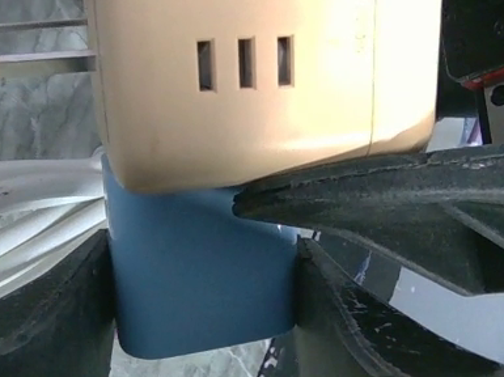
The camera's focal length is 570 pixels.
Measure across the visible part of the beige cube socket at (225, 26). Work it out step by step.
True size ≈ 5.6 cm
Edges: (89, 26), (439, 26)
Size in pixels = 439 − 89 = 350 px
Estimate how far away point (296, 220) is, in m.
0.107
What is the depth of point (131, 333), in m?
0.121
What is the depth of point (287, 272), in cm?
12.5
